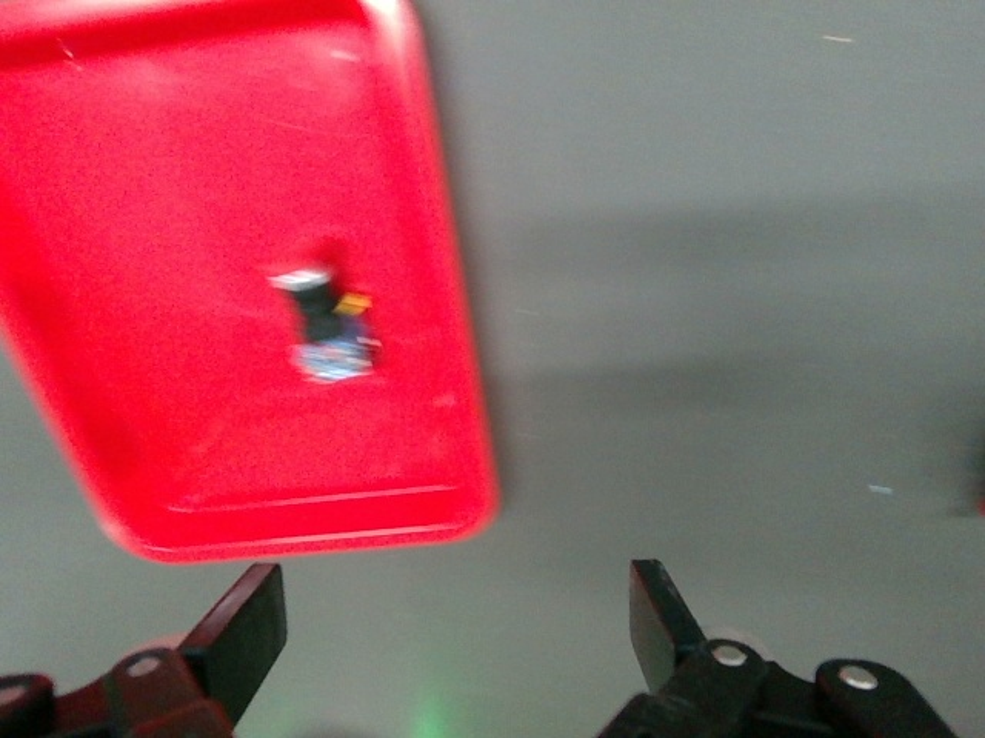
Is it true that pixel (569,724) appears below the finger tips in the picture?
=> yes
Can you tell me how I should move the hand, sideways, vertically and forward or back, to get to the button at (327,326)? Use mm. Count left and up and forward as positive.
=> [86, 74, 179]
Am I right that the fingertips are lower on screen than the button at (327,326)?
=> yes
